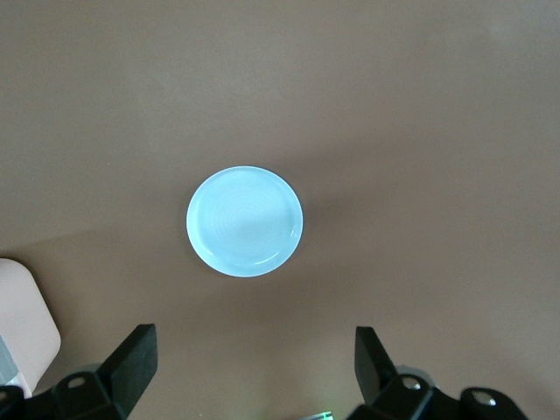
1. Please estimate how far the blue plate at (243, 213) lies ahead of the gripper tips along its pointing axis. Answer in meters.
around 0.395 meters
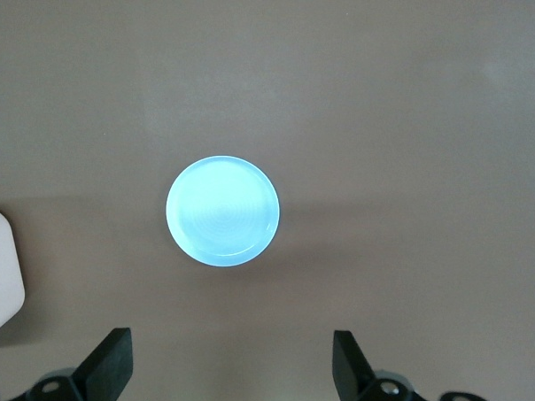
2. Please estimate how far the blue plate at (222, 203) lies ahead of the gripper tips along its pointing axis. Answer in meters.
around 0.418 meters
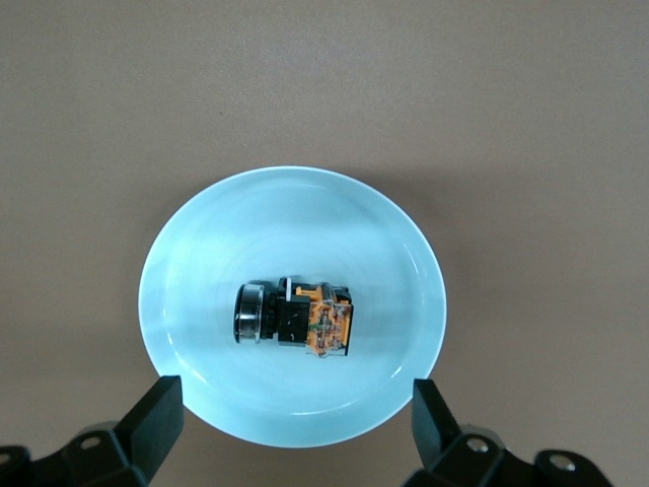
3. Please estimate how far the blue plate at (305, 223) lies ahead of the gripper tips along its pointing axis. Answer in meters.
around 0.081 meters
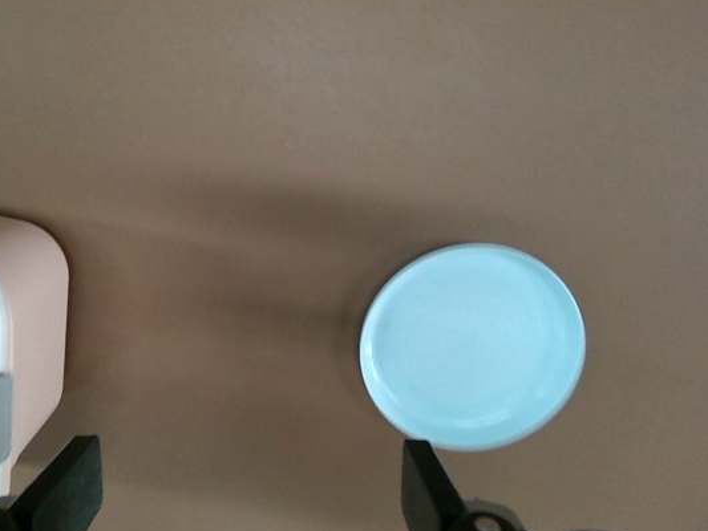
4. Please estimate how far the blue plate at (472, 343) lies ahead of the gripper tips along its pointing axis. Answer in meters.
around 0.277 meters
